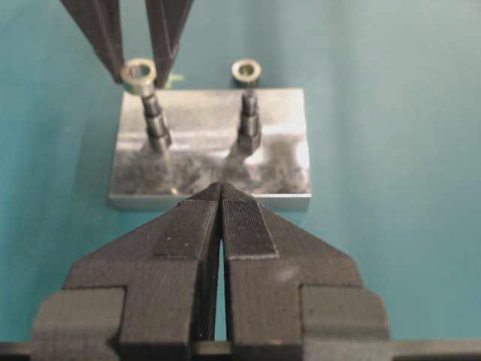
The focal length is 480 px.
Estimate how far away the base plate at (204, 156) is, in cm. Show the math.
Physical span ≈ 15.2 cm
Edges: (115, 149), (307, 149)
Span in pixels = 307 − 115 = 192 px
Distance = focal length × physical span / span in pixels = 480 × 15.2 / 192 = 38.0 cm
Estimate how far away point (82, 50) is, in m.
0.468
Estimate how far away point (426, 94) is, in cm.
42.6
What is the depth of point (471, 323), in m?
0.328
